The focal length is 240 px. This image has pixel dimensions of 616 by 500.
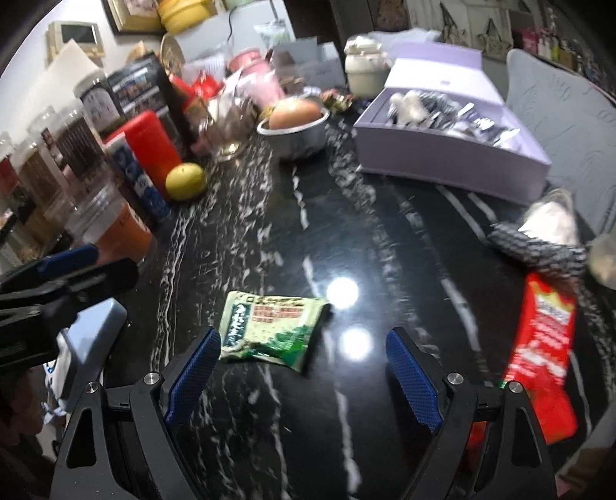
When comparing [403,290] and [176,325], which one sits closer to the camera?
[403,290]

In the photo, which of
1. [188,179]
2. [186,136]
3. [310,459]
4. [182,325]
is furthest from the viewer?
[186,136]

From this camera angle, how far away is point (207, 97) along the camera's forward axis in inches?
15.98

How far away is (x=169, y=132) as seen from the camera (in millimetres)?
342

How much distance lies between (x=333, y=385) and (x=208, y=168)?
1.284 feet

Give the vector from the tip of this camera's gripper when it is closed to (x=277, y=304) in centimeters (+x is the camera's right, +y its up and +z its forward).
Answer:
(-1.9, 0.8, 3.2)

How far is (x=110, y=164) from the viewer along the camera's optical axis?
0.211m

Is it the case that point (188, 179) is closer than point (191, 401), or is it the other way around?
point (191, 401)

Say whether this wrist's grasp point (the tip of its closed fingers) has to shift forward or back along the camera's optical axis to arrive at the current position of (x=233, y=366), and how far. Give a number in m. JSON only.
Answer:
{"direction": "forward", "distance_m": 0.022}

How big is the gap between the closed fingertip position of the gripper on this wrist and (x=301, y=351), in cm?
1.7

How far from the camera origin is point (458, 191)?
0.664 feet

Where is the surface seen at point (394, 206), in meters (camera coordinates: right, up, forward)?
(0.086, 0.053, 0.209)

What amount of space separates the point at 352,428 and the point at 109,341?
0.801 feet

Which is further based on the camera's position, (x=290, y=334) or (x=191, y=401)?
(x=290, y=334)

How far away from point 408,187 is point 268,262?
0.531ft

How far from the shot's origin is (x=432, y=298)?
0.147 meters

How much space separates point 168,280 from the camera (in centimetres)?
22.2

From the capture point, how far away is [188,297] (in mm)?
201

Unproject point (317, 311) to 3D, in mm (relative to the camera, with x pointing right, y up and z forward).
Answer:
(8, -31, 147)

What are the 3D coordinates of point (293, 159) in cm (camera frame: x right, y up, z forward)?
(-1.3, 13.9, 29.7)

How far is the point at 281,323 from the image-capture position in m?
0.152

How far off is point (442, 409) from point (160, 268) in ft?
0.924

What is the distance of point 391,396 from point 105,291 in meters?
0.164

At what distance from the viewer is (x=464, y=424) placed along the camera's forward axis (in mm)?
47

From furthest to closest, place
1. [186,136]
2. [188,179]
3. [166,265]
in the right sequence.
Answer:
[186,136], [188,179], [166,265]

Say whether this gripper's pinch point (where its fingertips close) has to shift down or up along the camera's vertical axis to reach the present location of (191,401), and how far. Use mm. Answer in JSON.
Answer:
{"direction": "down", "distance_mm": 20}

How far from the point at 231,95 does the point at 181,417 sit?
1.702 feet
